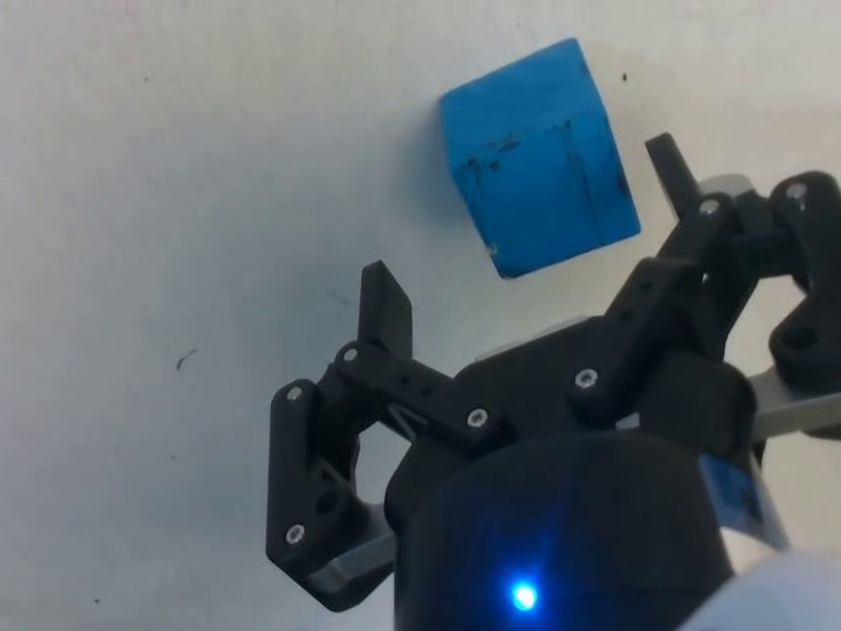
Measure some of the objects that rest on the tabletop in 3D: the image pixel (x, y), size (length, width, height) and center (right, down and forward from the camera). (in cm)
blue cube: [534, 159], [4.9, 4.8, 5.3], [3.9, -5.3, 27.0] cm

